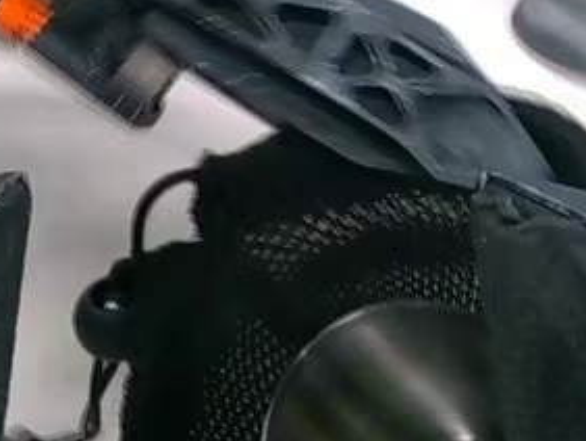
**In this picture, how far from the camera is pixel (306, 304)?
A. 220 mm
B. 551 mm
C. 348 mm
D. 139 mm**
D

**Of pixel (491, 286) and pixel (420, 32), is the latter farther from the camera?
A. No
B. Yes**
B

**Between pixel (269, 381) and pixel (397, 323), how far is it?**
24 mm.

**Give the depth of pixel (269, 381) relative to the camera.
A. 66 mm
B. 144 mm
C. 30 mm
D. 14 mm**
B

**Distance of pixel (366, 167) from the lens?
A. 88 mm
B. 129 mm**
B

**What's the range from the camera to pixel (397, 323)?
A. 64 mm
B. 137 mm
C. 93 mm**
B

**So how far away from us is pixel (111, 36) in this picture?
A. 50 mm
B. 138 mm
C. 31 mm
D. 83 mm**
B

